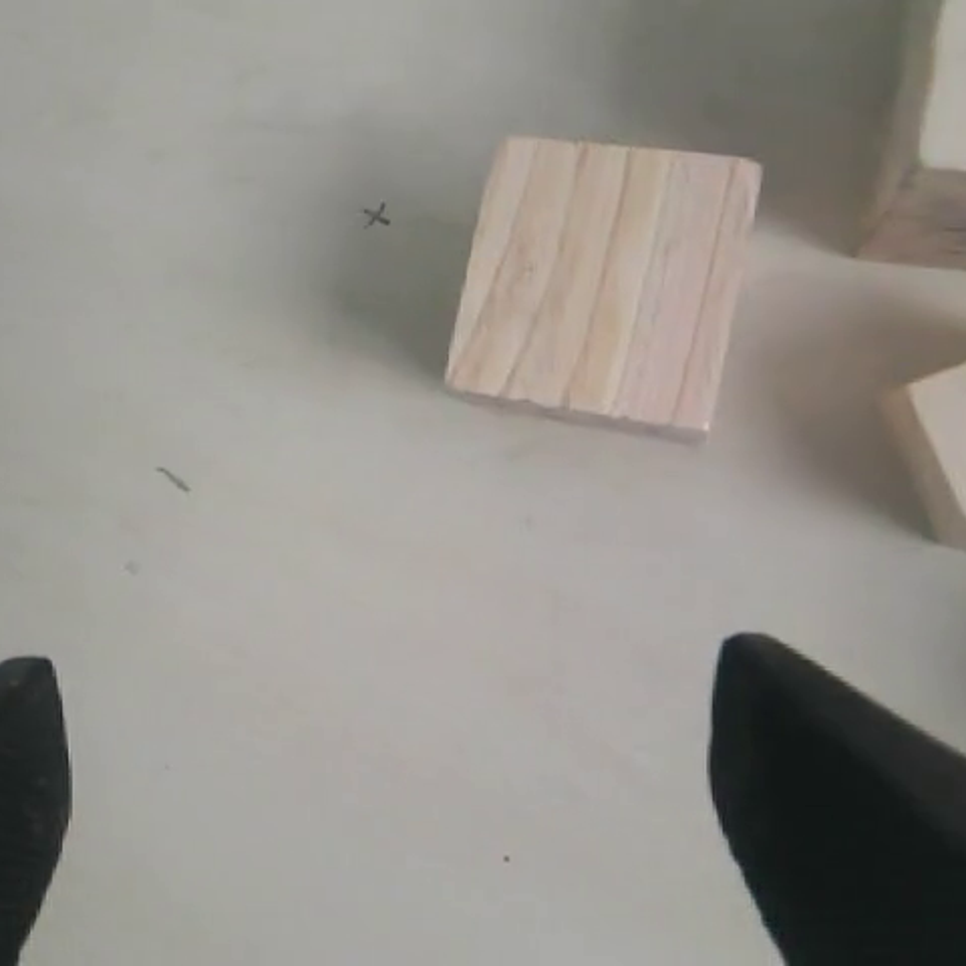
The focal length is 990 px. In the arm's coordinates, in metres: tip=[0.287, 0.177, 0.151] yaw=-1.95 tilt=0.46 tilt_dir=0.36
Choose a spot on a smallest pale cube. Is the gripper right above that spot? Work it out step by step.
Smallest pale cube: at (608, 250)
Going straight down, the gripper lands at: (556, 554)
Offset right in the image ~ 0.017 m
Offset up in the image ~ 0.077 m
Image right, in the arm's axes = (cos(yaw), sin(yaw)) = (cos(-1.95), sin(-1.95)) = (-0.370, -0.929)
Image up, in the arm's axes = (-sin(yaw), cos(yaw)) = (0.929, -0.370)
Move = offset right * image right + offset up * image up = 0.017 * (-0.370, -0.929) + 0.077 * (0.929, -0.370) = (0.065, -0.044) m
Target = tip + move = (0.287, 0.177) + (0.065, -0.044) = (0.352, 0.133) m
Length of the move = sqrt(0.065**2 + (-0.044)**2) = 0.078 m
Lined up (within 0.02 m)? 0.078 >= 0.02, so no
